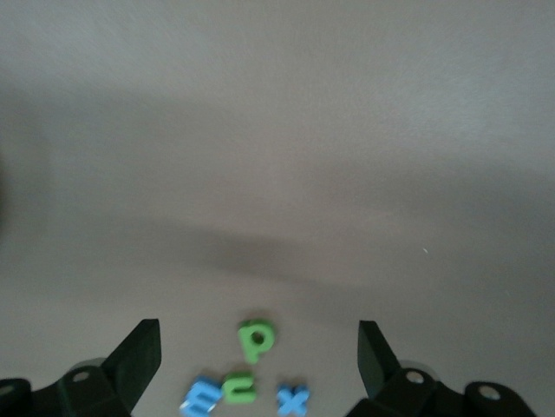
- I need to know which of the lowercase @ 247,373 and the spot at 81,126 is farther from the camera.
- the lowercase @ 247,373
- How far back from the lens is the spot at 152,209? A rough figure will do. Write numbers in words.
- twenty-three centimetres
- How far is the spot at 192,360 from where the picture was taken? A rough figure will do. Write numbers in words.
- twenty-six centimetres
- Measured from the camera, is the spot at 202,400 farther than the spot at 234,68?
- yes
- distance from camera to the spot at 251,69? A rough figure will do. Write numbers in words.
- twenty centimetres
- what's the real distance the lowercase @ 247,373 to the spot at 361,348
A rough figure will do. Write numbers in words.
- fifteen centimetres
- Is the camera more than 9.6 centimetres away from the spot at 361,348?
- yes
